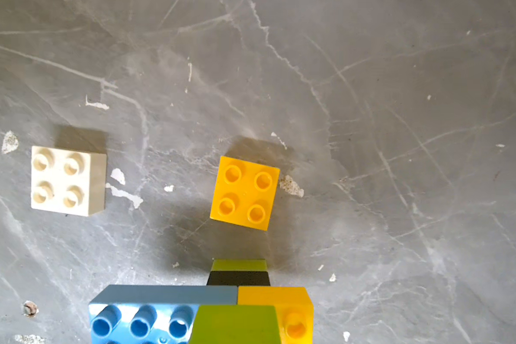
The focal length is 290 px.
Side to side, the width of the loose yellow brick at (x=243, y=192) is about 1.1 inches.
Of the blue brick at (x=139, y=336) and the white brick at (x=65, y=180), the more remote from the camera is the white brick.
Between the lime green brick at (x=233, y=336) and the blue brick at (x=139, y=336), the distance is 1.9 inches.
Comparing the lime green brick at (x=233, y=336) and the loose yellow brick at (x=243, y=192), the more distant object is the loose yellow brick.
